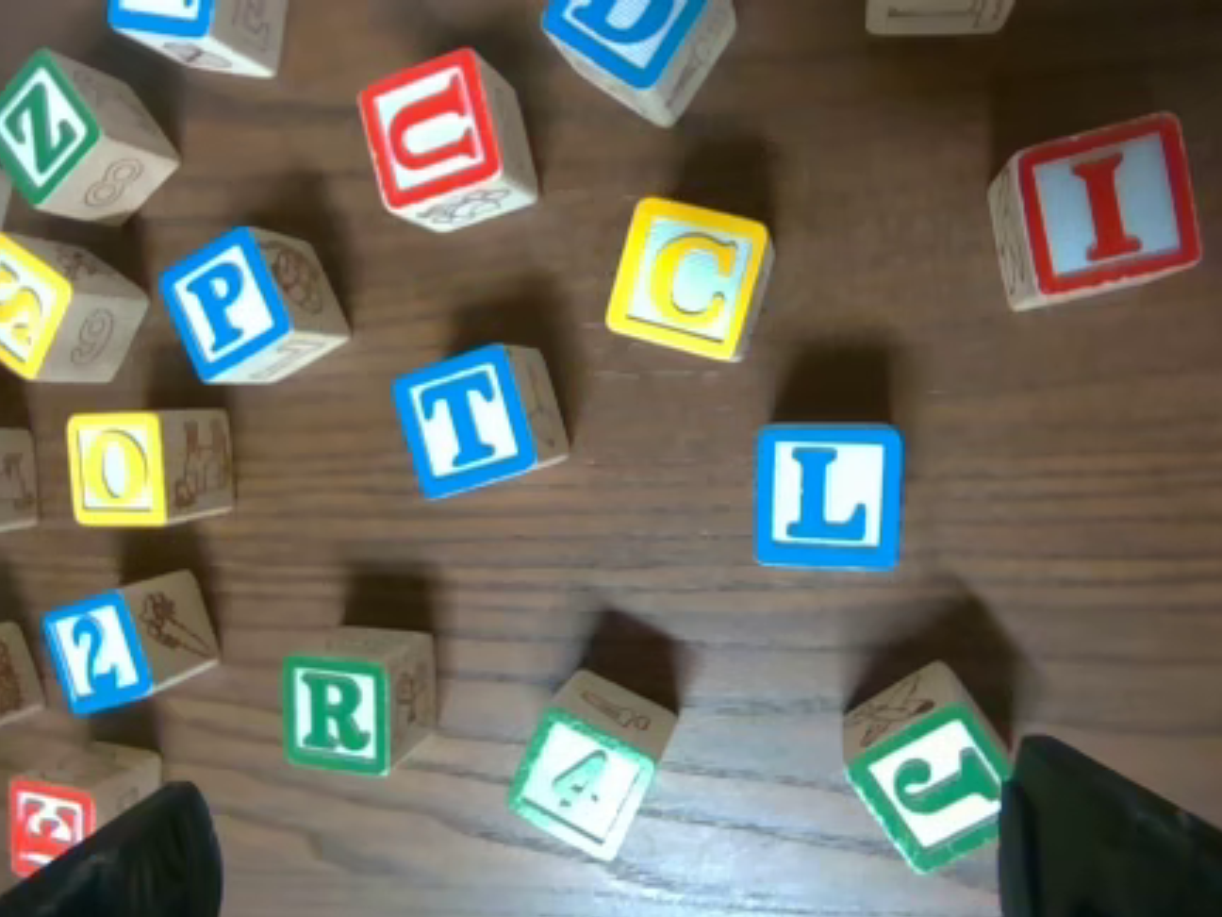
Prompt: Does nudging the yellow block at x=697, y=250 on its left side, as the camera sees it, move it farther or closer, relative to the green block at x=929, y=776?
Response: closer

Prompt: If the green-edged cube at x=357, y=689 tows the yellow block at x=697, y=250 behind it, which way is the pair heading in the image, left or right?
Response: left

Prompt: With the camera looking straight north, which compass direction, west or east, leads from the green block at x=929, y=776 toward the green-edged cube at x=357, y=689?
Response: west

